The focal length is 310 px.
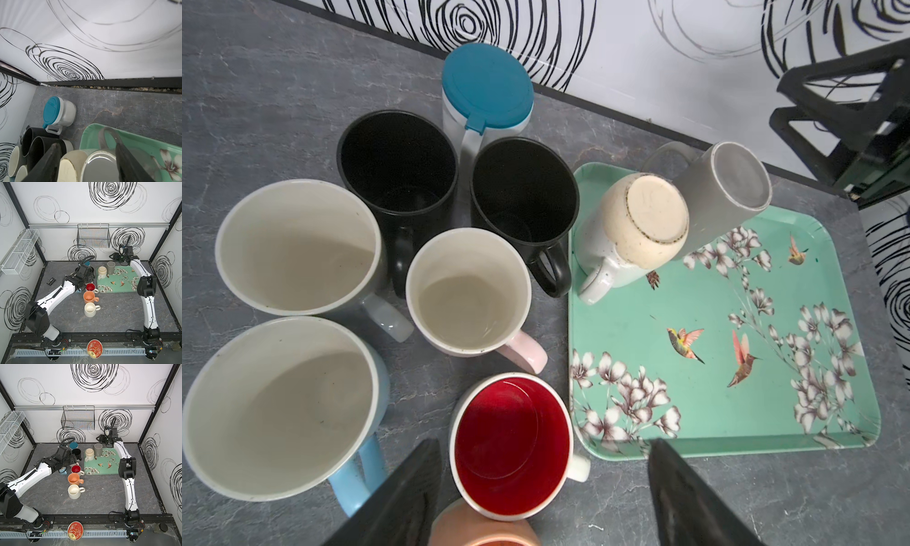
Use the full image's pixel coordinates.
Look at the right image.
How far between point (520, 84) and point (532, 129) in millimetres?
92

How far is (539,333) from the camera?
31.4 cm

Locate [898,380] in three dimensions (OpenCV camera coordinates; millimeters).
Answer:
(538, 153, 465)

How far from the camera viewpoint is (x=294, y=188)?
18.8 centimetres

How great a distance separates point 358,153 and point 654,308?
323mm

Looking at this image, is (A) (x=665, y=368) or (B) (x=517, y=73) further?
(A) (x=665, y=368)

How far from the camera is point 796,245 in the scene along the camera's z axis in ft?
1.563

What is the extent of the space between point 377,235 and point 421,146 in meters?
0.095

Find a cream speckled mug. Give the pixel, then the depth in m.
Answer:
(644, 221), 0.272 m

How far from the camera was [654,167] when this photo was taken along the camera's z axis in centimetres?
43.6

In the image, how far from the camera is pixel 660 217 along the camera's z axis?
0.914 ft

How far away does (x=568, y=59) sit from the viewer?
0.416 m

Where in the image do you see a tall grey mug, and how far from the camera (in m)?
(722, 190), 0.285 m

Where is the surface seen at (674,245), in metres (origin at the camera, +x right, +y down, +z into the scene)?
(0.115, -0.022, 0.275)

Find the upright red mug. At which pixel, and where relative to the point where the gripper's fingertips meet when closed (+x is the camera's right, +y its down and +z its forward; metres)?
[512, 444], offset (-0.028, 0.090, 0.174)

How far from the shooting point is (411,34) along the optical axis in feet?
1.286

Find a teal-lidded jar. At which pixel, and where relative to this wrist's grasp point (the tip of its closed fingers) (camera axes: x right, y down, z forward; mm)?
(486, 87), offset (-52, -210, 187)

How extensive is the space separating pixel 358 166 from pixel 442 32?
0.264 meters

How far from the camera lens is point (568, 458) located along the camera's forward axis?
209mm

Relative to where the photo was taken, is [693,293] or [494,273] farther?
[693,293]

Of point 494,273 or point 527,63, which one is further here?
point 527,63
